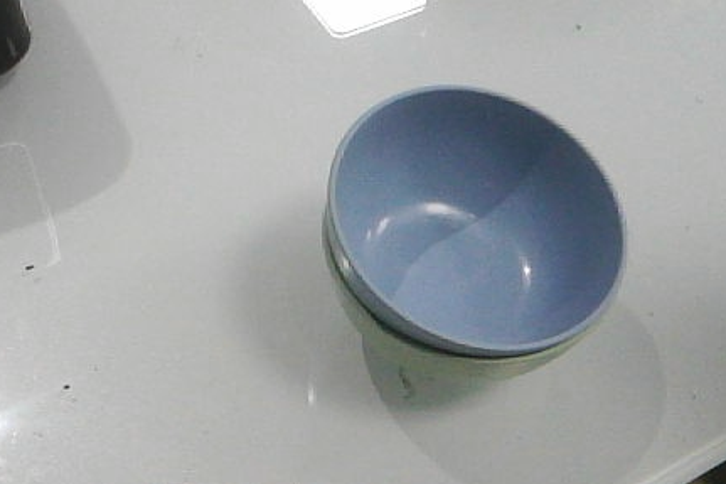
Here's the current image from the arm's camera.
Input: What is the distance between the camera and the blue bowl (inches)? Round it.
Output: 16
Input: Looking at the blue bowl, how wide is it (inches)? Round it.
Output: 5
